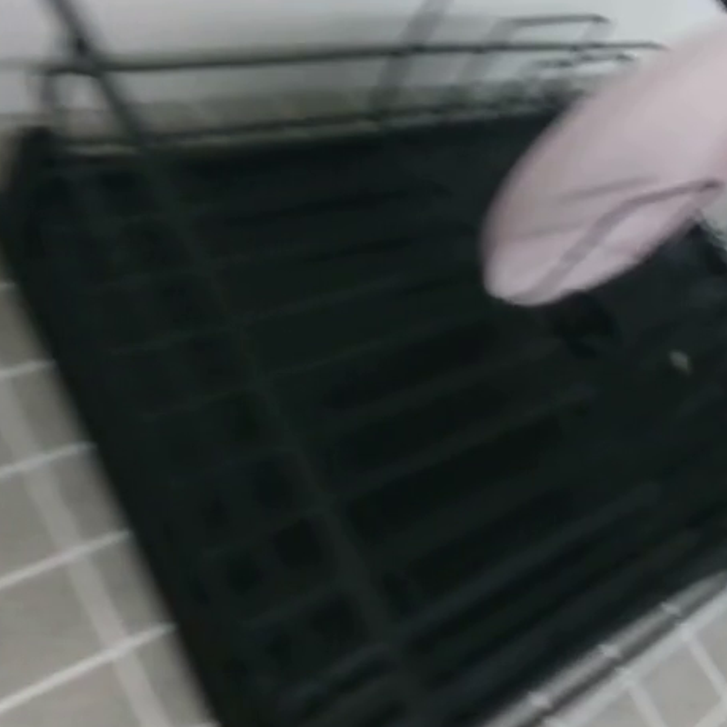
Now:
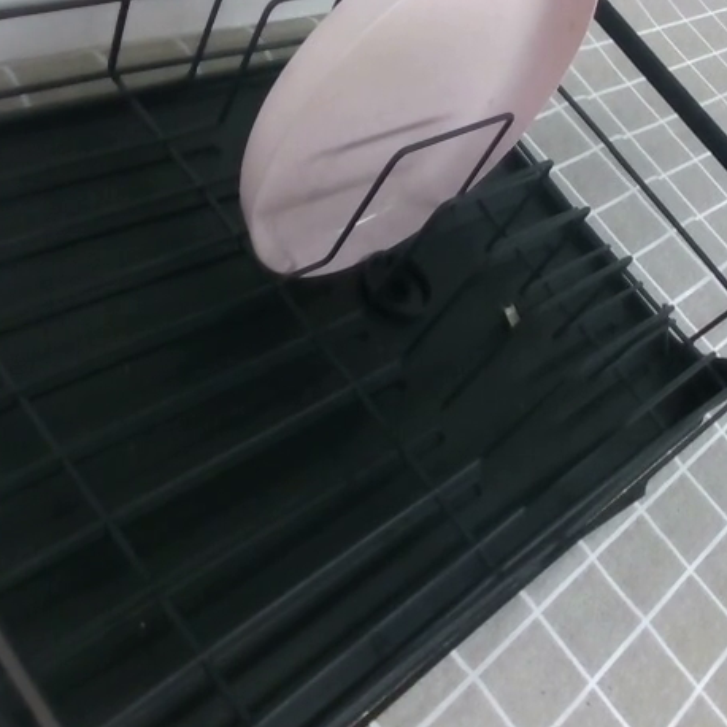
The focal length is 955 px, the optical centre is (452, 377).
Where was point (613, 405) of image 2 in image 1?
out of view
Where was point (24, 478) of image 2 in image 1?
[264, 451]
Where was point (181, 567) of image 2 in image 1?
[387, 545]
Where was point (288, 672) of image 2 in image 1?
[475, 650]
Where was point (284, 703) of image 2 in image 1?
[473, 676]
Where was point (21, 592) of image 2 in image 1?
[261, 548]
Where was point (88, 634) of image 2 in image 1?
[314, 591]
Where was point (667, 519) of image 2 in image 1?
out of view
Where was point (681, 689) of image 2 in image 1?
out of view
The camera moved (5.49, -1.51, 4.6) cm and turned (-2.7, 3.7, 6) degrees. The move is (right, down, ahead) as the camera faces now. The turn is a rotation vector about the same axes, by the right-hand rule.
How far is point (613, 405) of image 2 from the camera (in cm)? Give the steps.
In image 1: out of view, so can't triangulate
Depth ≈ 51.3 cm
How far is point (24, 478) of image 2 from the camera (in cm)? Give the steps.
In image 1: (264, 451)
Lens distortion: small
Corrected for the turn = (264, 451) rotated by (2.7, -3.7, -6) degrees = (206, 429)
Shift in x = 206 - 24 = 182 px
Pixels from centre = 206 - 452 = -246 px
Depth = (focal length × move right - pixels from centre × move ahead) / shift = (955 × 5.49 - (-246) × 4.6) / 182 = (5242.95 - (-1131.6)) / 182 = 6374.55 / 182 = 35.0 cm
